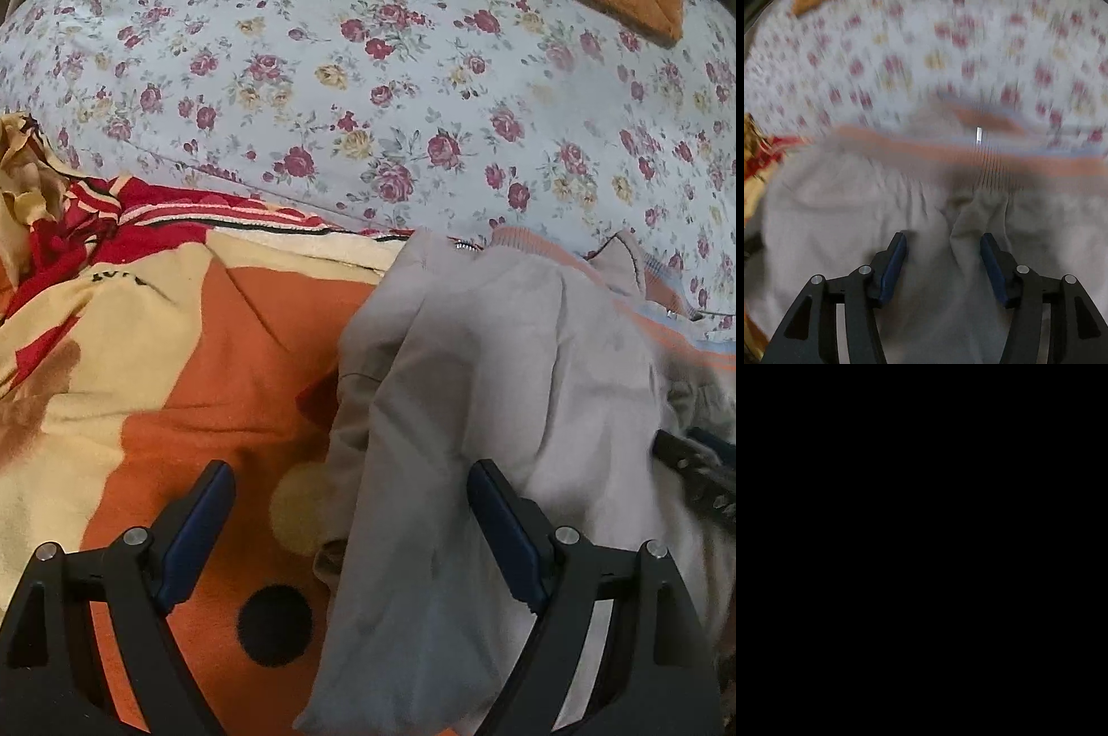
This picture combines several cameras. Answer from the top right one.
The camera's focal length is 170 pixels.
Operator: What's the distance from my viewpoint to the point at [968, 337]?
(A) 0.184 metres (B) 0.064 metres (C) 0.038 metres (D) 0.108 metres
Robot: (B)
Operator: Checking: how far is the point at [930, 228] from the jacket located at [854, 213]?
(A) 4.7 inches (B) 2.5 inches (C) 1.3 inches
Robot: (B)
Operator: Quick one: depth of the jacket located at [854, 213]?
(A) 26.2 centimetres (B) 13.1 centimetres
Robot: (B)
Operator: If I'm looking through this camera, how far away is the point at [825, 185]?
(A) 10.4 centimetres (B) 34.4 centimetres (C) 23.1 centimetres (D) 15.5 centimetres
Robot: (D)
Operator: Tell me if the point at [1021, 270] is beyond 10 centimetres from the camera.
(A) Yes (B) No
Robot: (B)
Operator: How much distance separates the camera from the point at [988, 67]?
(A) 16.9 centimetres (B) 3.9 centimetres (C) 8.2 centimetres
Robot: (A)
